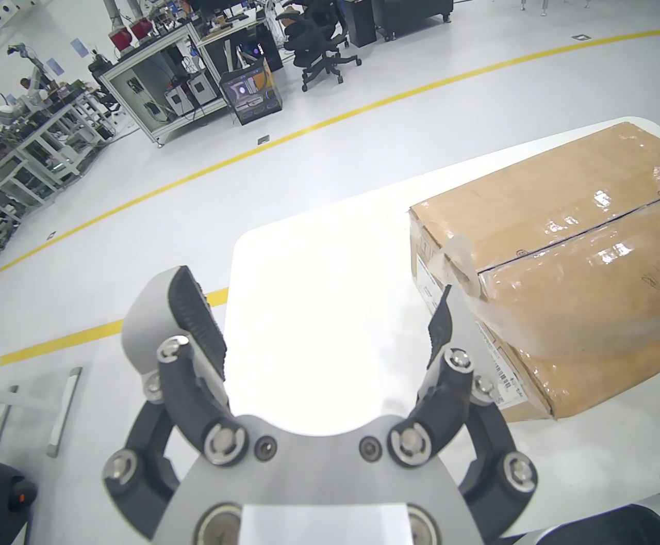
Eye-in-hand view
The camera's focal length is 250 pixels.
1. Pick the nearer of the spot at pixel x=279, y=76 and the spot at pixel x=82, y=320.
spot at pixel x=82, y=320
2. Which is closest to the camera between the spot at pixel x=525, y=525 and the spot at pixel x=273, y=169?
spot at pixel x=525, y=525
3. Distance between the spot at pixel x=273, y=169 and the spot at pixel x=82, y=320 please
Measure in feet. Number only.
5.7
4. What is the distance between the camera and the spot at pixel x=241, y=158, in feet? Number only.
7.0
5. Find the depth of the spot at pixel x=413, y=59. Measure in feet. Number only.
7.4
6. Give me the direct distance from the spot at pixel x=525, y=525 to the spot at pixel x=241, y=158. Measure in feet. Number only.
8.2
